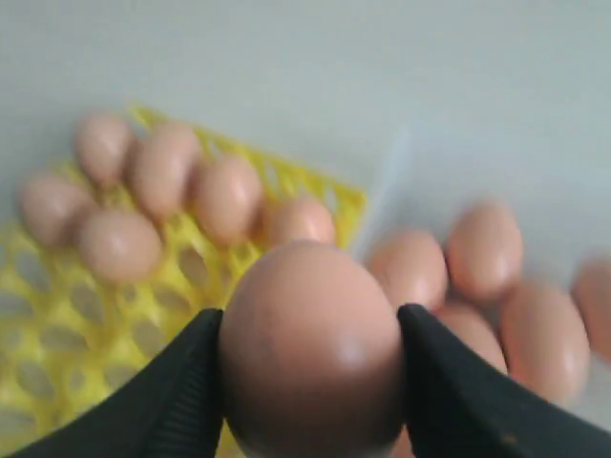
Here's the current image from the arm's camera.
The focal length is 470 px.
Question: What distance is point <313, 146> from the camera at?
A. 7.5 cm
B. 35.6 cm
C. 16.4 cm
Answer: B. 35.6 cm

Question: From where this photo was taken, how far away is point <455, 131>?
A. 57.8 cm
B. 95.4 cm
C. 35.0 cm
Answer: C. 35.0 cm

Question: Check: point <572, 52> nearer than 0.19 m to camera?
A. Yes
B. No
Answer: B. No

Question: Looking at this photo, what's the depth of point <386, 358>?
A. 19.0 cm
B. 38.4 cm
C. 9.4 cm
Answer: C. 9.4 cm

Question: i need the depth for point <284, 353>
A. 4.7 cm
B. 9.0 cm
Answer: B. 9.0 cm

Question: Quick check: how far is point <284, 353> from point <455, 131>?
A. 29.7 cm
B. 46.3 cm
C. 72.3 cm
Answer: A. 29.7 cm

